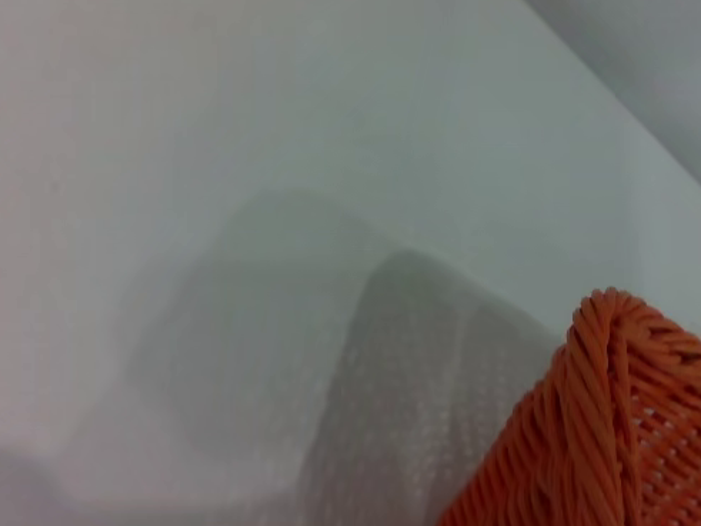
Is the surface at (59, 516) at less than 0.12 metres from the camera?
no

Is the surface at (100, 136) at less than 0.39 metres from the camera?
yes

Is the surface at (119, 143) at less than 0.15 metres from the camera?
no

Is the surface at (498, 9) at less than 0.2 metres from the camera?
no

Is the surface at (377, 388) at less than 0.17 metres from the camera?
no

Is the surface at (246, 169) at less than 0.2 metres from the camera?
no

